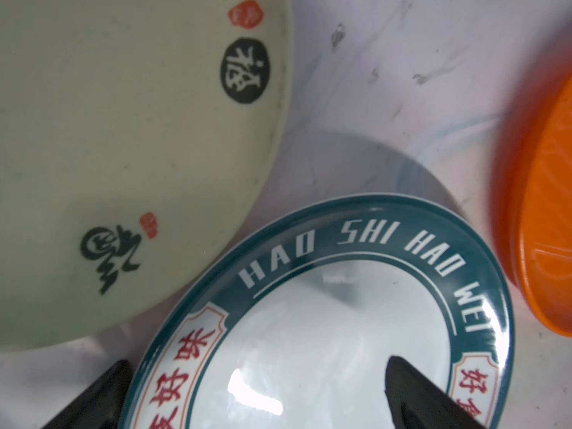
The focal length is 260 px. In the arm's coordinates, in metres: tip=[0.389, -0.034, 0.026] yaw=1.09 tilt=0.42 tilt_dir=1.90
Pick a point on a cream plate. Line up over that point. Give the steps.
Cream plate: pixel (95, 92)
Spot straight below the gripper: (251, 341)
Offset right in the image ≈ -0.048 m
Offset up in the image ≈ 0.087 m
Image right, in the arm's axes = (cos(yaw), sin(yaw)) = (cos(1.09), sin(1.09)) = (0.462, 0.887)
Image up, in the arm's axes = (-sin(yaw), cos(yaw)) = (-0.887, 0.462)
Move = offset right * image right + offset up * image up = -0.048 * (0.462, 0.887) + 0.087 * (-0.887, 0.462) = (-0.099, -0.002) m
Target = tip + move = (0.389, -0.034) + (-0.099, -0.002) = (0.290, -0.036) m
Length of the move = sqrt((-0.099)^2 + (-0.002)^2) = 0.099 m
Lined up before the move (within 0.02 m)? 0.099 >= 0.02, so no
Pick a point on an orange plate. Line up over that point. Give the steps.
Orange plate: pixel (565, 152)
Spot straight below the gripper: (251, 341)
Offset right in the image ≈ 0.164 m
Offset up in the image ≈ 0.074 m
Image right, in the arm's axes = (cos(yaw), sin(yaw)) = (cos(1.09), sin(1.09)) = (0.462, 0.887)
Image up, in the arm's axes = (-sin(yaw), cos(yaw)) = (-0.887, 0.462)
Move = offset right * image right + offset up * image up = 0.164 * (0.462, 0.887) + 0.074 * (-0.887, 0.462) = (0.010, 0.180) m
Target = tip + move = (0.389, -0.034) + (0.010, 0.180) = (0.399, 0.146) m
Length of the move = sqrt(0.010^2 + 0.180^2) = 0.180 m
Lined up before the move (within 0.02 m)? 0.180 >= 0.02, so no
